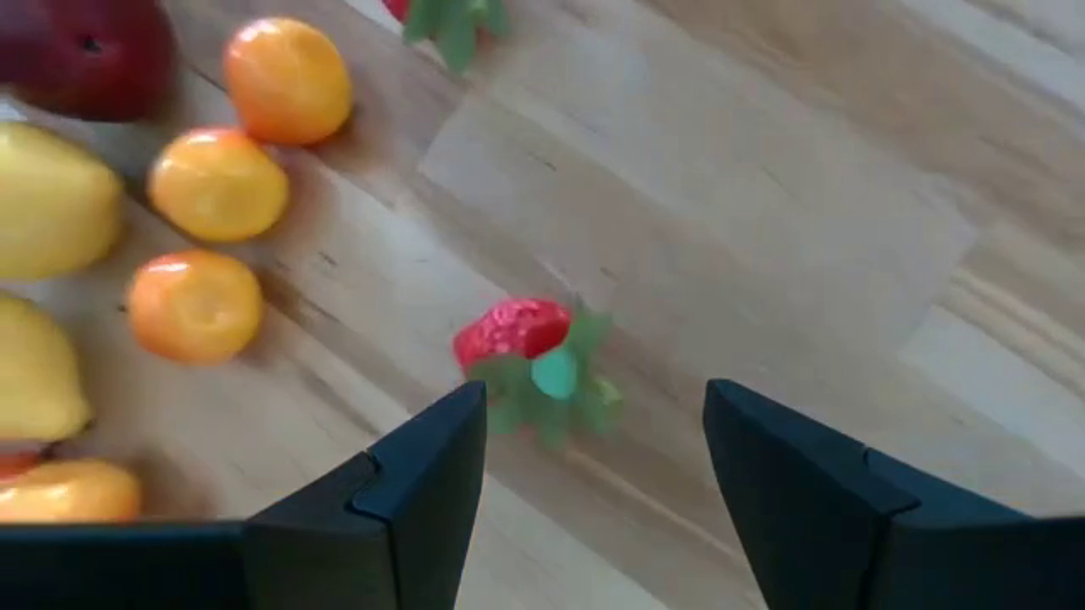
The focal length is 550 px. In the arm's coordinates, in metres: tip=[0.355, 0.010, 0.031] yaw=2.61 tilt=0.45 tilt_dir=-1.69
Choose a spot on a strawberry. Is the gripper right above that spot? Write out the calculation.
Strawberry: pixel (514, 332)
Spot straight below the gripper: (622, 382)
Gap right in the image ≈ -0.026 m
Gap up in the image ≈ 0.014 m
Image right, in the arm's axes = (cos(yaw), sin(yaw)) = (cos(2.61), sin(2.61)) = (-0.862, 0.507)
Image up, in the arm's axes = (-sin(yaw), cos(yaw)) = (-0.507, -0.862)
Move = gap right * image right + gap up * image up = -0.026 * (-0.862, 0.507) + 0.014 * (-0.507, -0.862) = (0.015, -0.025) m
New position = tip + move = (0.355, 0.010) + (0.015, -0.025) = (0.370, -0.015) m
Distance to move = sqrt(0.015^2 + (-0.025)^2) = 0.029 m
Lined up (within 0.02 m)? 0.029 >= 0.02, so no
